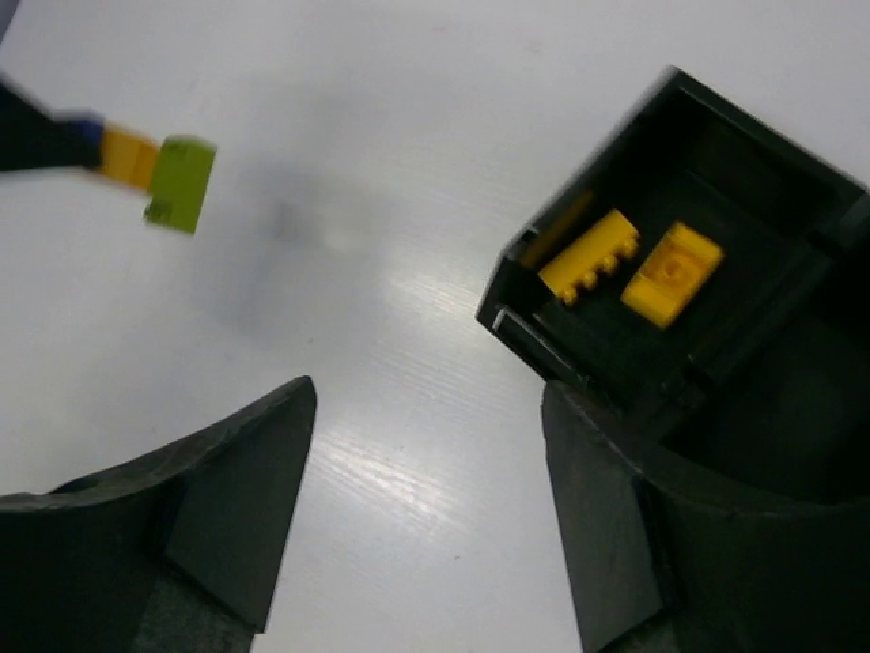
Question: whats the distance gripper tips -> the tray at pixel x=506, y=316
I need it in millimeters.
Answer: Approx. 185 mm

